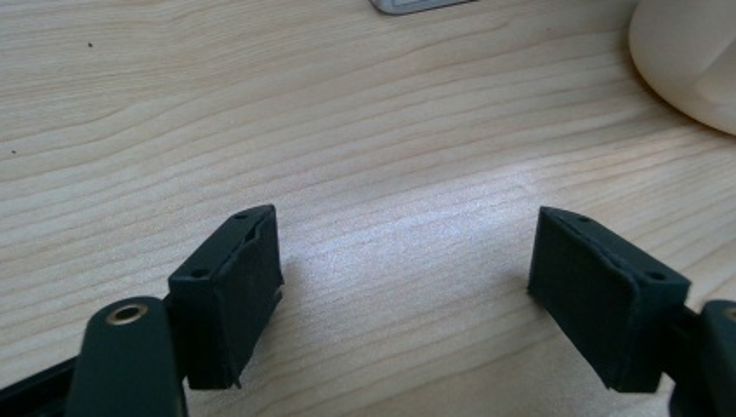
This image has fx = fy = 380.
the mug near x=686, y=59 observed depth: 12 cm
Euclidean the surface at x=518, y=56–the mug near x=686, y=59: 5 cm
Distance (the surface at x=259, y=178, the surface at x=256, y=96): 4 cm
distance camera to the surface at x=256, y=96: 14 cm
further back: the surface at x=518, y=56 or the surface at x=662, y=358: the surface at x=518, y=56
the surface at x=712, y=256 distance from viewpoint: 11 cm
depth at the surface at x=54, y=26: 16 cm
